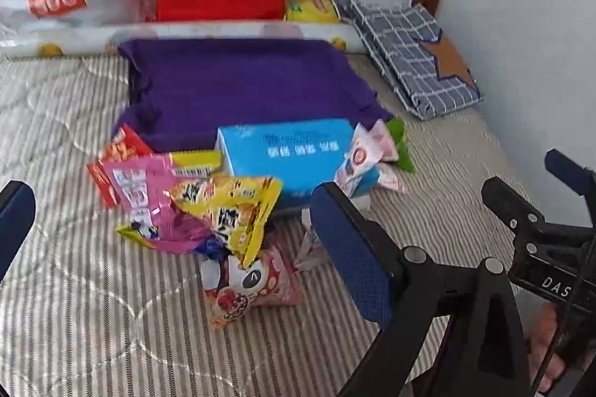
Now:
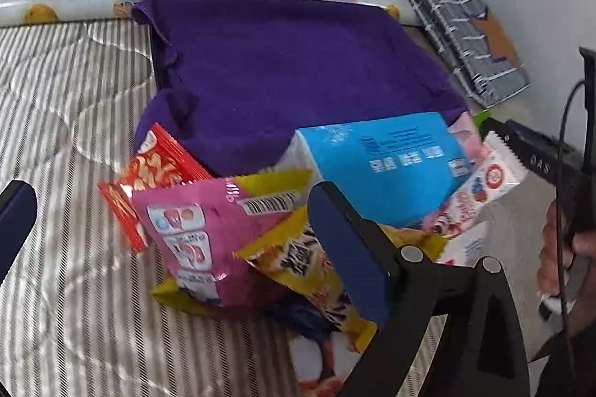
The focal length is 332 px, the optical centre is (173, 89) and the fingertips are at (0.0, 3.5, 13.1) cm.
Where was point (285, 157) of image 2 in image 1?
[215, 149]
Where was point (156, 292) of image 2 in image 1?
[118, 229]
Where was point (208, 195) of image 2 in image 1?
[152, 164]
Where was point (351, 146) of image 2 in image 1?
[255, 139]
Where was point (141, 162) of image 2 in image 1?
[113, 148]
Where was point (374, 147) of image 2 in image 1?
[275, 141]
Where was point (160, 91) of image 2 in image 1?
[131, 105]
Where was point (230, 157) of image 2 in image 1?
[174, 145]
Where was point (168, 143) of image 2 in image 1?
[132, 135]
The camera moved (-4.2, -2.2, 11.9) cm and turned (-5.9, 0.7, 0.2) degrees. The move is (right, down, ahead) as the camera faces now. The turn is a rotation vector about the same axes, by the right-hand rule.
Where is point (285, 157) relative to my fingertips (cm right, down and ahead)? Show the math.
Same point in image 1: (215, 149)
Lens distortion: too large to triangulate
Depth by eye ~ 22.9 cm
Right of the camera ~ 8.2 cm
Down from the camera ~ 5.0 cm
Offset = (right, down, depth) - fingertips = (8.2, 5.0, 22.9) - (0.0, 3.5, 13.1) = (8.2, 1.5, 9.8) cm
Between the fingers? no
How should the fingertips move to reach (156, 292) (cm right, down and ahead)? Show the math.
Same point in image 1: (118, 229)
Lens distortion: too large to triangulate
Depth by eye ~ 16.8 cm
Right of the camera ~ -1.0 cm
Down from the camera ~ 11.9 cm
Offset = (right, down, depth) - fingertips = (-1.0, 11.9, 16.8) - (0.0, 3.5, 13.1) = (-1.0, 8.4, 3.7) cm
Between the fingers? no
